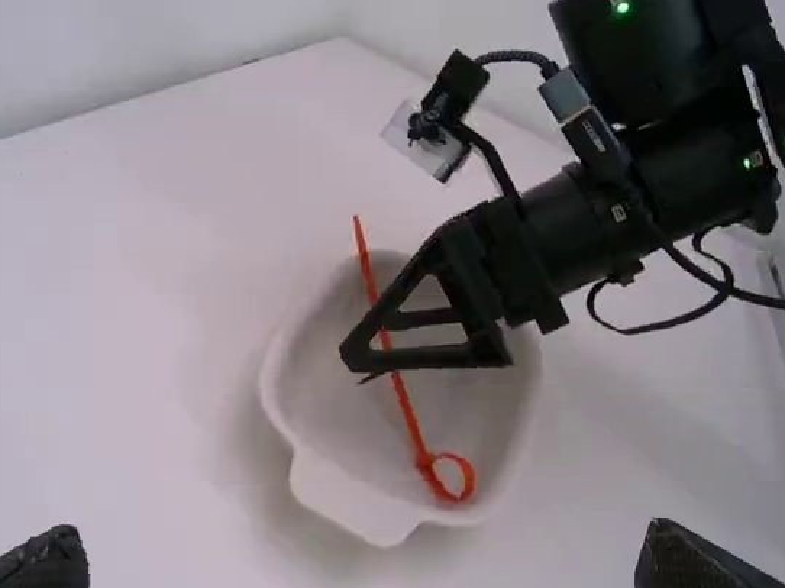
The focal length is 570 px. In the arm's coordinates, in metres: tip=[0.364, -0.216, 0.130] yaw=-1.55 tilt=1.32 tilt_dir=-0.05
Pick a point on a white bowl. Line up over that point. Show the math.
White bowl: at (322, 488)
Spot straight below the gripper: below the image
Offset right in the image ≈ 0.015 m
Offset up in the image ≈ 0.095 m
Image right, in the arm's axes = (cos(yaw), sin(yaw)) = (cos(-1.55), sin(-1.55)) = (0.021, -1.000)
Image up, in the arm's axes = (-sin(yaw), cos(yaw)) = (1.000, 0.021)
Move = offset right · image right + offset up · image up = 0.015 · (0.021, -1.000) + 0.095 · (1.000, 0.021) = (0.095, -0.013) m
Goal = tip + move = (0.364, -0.216) + (0.095, -0.013) = (0.459, -0.229) m
Distance to move = √(0.095² + (-0.013)²) = 0.096 m
Lined up already (within 0.02 m)? 0.096 ≥ 0.02, so no
